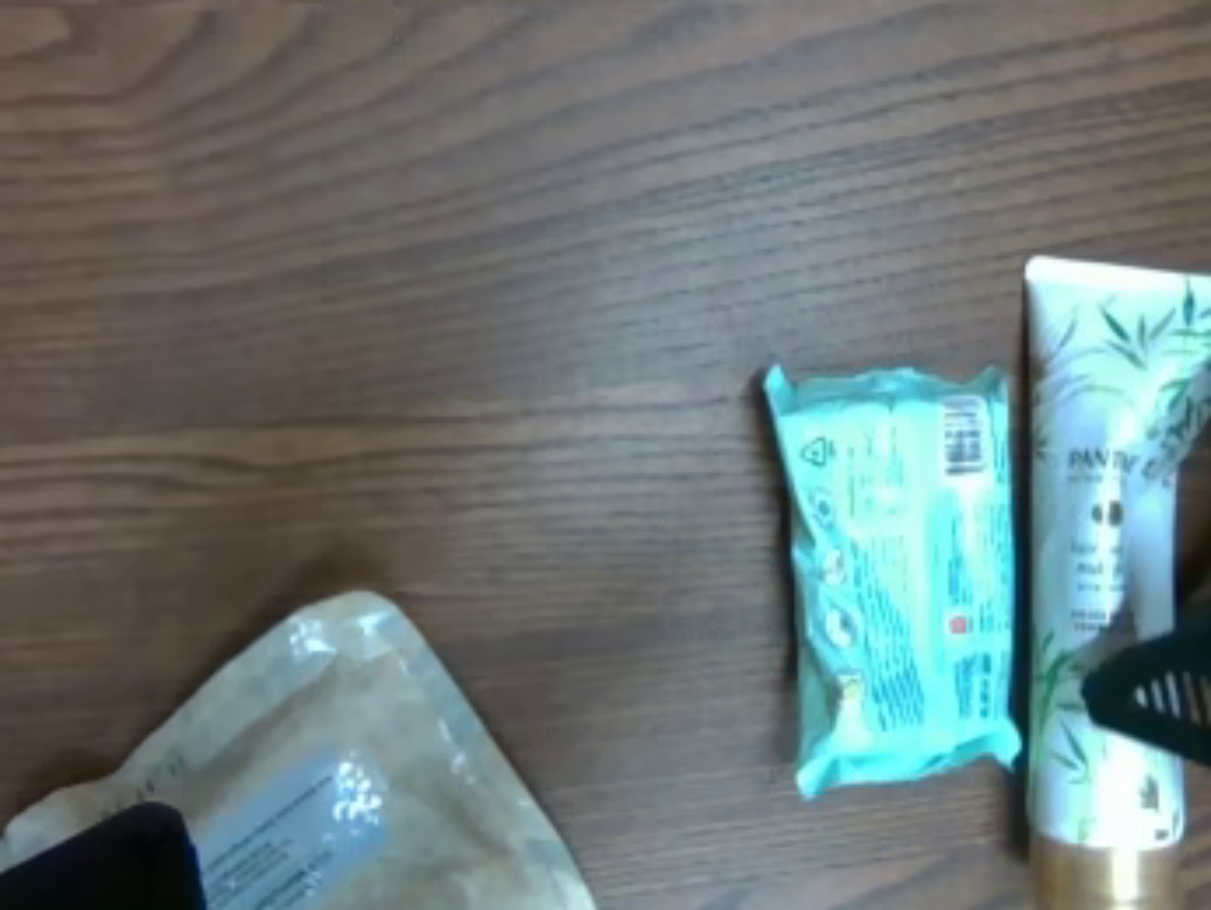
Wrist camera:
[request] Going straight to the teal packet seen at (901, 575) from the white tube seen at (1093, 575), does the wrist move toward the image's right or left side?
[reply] left
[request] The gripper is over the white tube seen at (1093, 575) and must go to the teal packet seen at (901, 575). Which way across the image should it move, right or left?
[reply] left
